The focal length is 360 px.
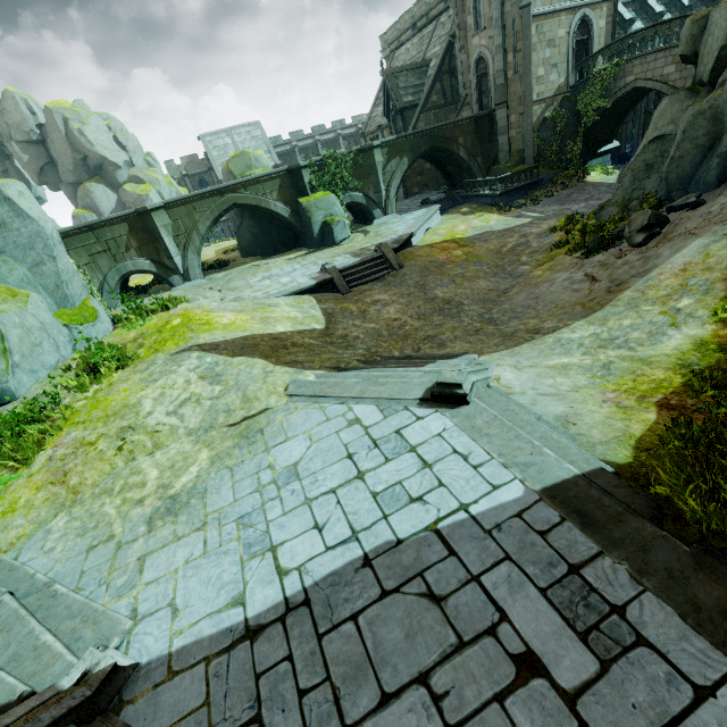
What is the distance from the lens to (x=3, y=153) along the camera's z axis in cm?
4988

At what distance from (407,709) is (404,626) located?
653 millimetres

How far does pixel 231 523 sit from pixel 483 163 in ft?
101

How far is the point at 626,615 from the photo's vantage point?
3.41 meters

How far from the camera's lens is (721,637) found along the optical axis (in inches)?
122

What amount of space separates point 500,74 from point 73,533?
111 feet

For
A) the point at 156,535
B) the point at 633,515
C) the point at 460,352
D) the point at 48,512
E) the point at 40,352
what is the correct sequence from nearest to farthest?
the point at 633,515 → the point at 156,535 → the point at 48,512 → the point at 460,352 → the point at 40,352

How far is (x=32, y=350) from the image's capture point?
10.6 meters

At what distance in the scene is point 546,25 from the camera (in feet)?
77.3

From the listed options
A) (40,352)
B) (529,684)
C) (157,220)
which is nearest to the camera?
(529,684)

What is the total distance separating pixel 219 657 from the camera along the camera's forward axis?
3975mm

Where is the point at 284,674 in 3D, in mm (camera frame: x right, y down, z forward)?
(-801, 3152, 3688)

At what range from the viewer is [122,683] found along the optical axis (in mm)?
3938

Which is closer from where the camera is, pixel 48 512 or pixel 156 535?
pixel 156 535

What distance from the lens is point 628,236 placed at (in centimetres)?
1113

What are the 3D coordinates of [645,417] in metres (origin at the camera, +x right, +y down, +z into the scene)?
(4.50, 0.86, 5.79)

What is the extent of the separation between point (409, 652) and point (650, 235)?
12.5 m

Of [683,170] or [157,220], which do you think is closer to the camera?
[683,170]

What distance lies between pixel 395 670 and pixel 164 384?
8.22m

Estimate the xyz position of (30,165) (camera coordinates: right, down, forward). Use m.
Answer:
(-41.13, -24.45, 44.84)

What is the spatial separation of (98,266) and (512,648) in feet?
85.2

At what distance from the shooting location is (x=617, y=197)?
50.4ft

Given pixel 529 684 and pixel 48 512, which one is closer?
pixel 529 684
